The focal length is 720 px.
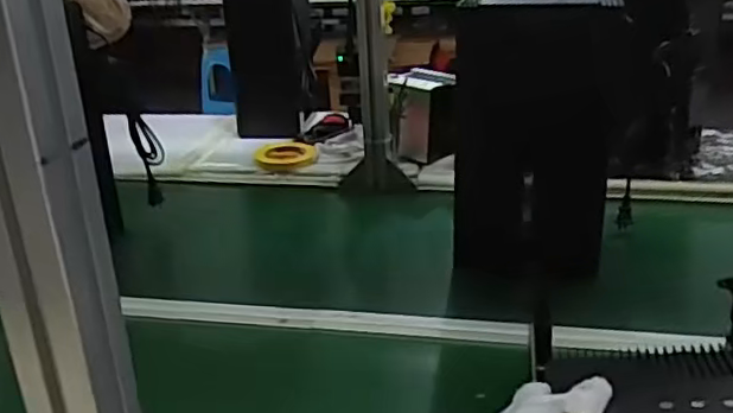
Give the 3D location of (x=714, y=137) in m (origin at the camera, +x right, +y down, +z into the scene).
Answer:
(0.681, -0.136, 1.418)

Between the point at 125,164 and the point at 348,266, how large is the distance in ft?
1.486

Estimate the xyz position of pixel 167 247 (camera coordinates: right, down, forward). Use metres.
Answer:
(-0.330, 0.068, 1.203)

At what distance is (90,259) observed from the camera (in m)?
0.351

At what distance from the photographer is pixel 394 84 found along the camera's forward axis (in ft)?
4.227

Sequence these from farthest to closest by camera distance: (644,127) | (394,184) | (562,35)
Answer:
(394,184) > (644,127) > (562,35)

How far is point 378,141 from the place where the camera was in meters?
1.231

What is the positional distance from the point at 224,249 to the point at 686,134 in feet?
2.799

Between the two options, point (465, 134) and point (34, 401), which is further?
point (465, 134)

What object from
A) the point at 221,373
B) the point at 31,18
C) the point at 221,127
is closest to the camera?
the point at 31,18

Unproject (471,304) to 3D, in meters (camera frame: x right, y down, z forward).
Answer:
(0.140, 0.130, 0.964)

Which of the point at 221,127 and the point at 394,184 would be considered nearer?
the point at 394,184

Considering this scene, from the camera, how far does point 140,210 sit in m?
1.163

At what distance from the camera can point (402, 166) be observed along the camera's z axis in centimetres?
128.9

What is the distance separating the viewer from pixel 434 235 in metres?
1.250

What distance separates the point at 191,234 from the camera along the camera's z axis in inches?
48.78

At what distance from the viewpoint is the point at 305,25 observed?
1.449 metres

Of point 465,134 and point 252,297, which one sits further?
point 252,297

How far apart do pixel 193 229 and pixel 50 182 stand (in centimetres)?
93.8

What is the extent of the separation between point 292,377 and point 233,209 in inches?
22.51

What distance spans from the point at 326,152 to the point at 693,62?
657 millimetres

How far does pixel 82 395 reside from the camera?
1.181ft

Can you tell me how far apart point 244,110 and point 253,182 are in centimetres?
23.6
